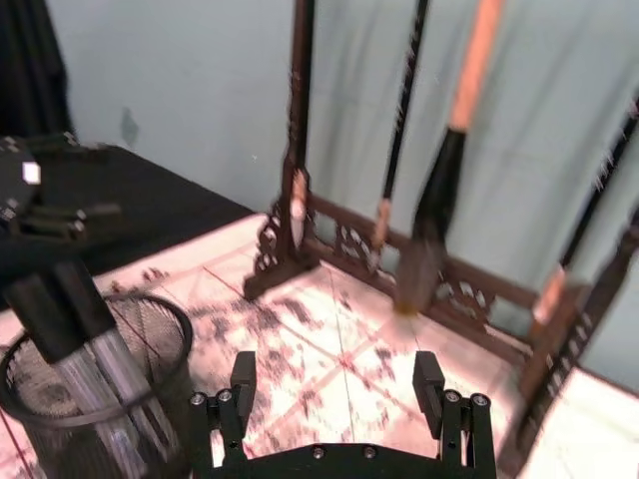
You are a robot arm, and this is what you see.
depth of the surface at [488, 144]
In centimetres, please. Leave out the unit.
35.1
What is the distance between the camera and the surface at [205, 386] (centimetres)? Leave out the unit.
29.9
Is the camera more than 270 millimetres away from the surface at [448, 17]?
yes
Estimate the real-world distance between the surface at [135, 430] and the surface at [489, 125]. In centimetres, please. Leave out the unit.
34.7
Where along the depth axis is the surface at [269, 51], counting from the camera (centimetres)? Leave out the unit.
46.7
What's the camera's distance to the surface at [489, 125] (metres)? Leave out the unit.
0.346
